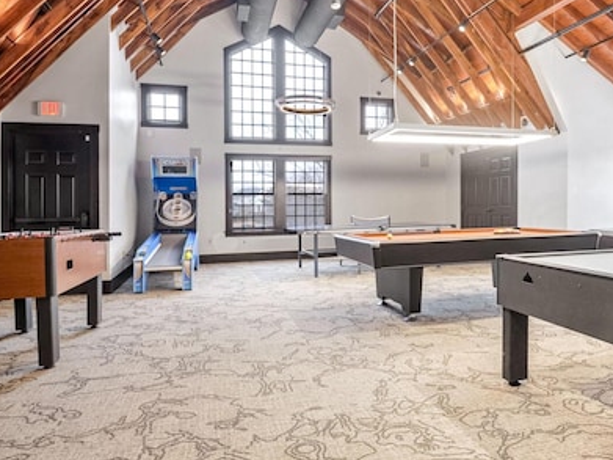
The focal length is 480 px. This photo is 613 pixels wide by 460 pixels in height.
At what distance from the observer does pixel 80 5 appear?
224 inches

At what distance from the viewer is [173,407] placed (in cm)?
344

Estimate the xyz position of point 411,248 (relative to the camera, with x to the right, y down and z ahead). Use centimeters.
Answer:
(116, 20, 518)

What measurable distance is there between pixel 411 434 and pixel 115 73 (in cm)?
730

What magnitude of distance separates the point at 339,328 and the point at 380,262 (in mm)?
833

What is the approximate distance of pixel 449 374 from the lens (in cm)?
376

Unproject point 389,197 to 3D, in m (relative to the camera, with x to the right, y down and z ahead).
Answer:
(2.13, -0.84, 12.01)

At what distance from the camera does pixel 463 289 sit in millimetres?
7231

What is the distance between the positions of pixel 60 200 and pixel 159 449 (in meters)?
5.73

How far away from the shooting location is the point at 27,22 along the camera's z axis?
5.83 metres

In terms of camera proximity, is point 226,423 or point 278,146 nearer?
point 226,423

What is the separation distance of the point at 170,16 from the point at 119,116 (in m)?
2.14

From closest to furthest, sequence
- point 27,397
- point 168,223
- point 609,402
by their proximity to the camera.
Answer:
point 609,402
point 27,397
point 168,223

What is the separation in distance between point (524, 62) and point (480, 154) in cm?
295

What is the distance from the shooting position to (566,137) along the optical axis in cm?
826

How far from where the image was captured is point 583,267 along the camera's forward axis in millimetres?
2824

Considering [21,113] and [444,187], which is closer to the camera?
[21,113]

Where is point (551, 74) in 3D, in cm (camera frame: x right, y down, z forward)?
(442, -280, 809)

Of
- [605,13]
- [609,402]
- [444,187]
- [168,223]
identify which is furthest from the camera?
[444,187]

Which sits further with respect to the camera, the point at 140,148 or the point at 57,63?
the point at 140,148

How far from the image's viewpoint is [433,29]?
8989 mm

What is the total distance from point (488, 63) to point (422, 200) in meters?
4.36

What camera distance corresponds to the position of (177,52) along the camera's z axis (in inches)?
430
